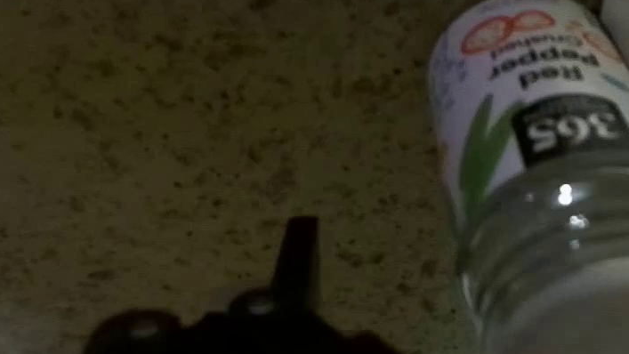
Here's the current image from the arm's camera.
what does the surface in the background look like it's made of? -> speckled stone, maybe granite
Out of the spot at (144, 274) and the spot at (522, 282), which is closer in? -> The spot at (522, 282)
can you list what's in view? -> 365 crushed red pepper jar, speckled countertop, dark gripper
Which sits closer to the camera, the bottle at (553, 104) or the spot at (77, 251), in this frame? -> The bottle at (553, 104)
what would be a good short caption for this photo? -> seasoning container on a speckled counter
